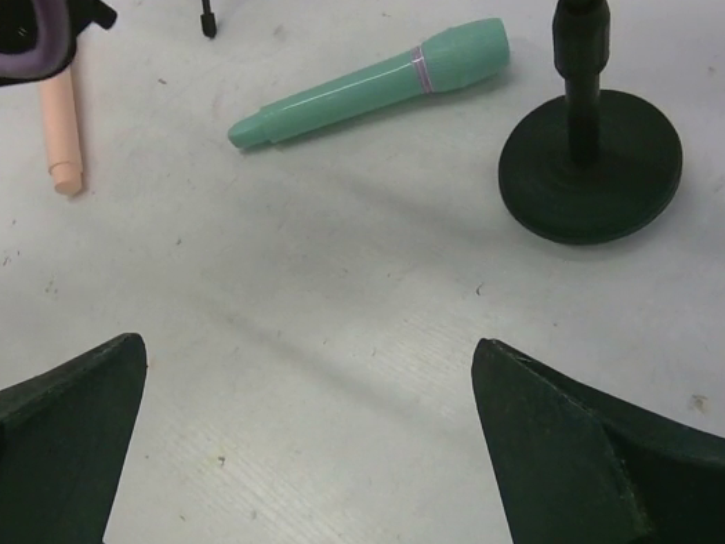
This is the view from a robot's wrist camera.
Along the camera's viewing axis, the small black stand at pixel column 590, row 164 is 36.4 centimetres out.
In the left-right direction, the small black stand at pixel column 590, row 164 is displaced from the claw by 18.6 centimetres to the right.
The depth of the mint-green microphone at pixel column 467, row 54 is 39.9 centimetres.
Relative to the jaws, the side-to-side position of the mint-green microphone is 11.2 centimetres to the right.
